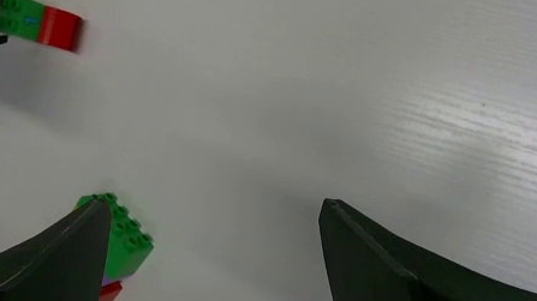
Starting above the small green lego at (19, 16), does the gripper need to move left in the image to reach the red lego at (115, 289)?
no
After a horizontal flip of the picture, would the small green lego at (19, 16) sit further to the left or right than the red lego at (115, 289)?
right
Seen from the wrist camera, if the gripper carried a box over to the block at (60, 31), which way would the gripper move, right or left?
left
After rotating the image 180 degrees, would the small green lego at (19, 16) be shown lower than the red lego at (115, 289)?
yes
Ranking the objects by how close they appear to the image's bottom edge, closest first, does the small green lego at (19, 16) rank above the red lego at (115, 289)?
no
